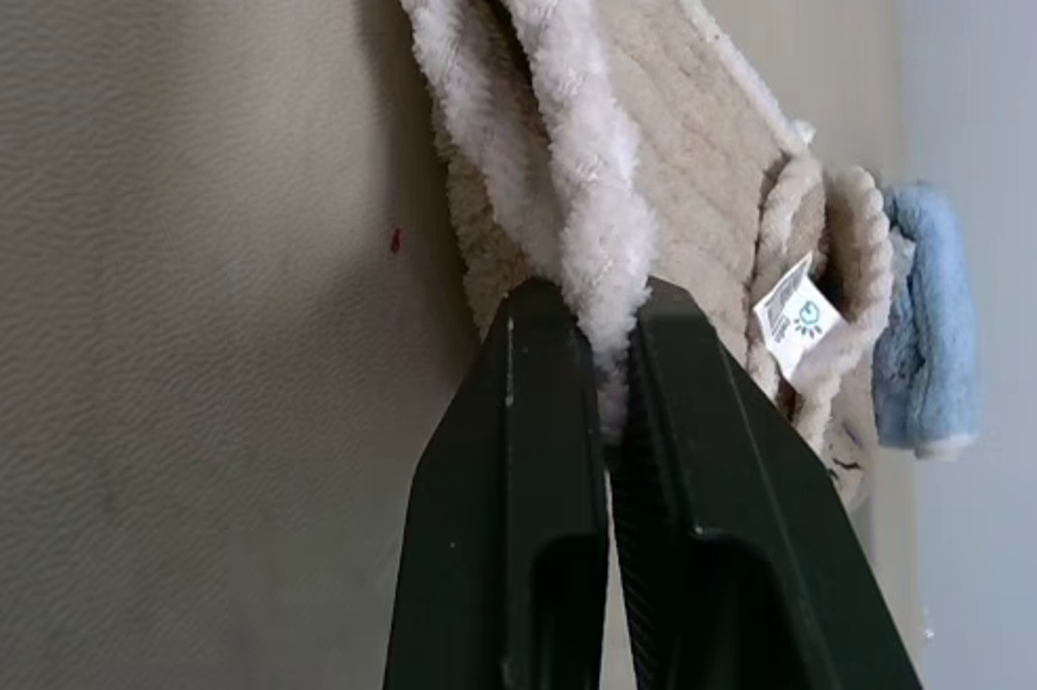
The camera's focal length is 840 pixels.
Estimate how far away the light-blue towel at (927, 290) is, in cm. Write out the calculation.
Actual span ≈ 15.7 cm
Opposite edges: (927, 186), (927, 457)
Apparent span = 457 - 186 = 271 px
Depth = focal length * actual span / apparent span = 840 * 15.7 / 271 = 48.7 cm
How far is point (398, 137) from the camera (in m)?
0.113
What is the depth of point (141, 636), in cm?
7.9
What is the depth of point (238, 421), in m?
0.090
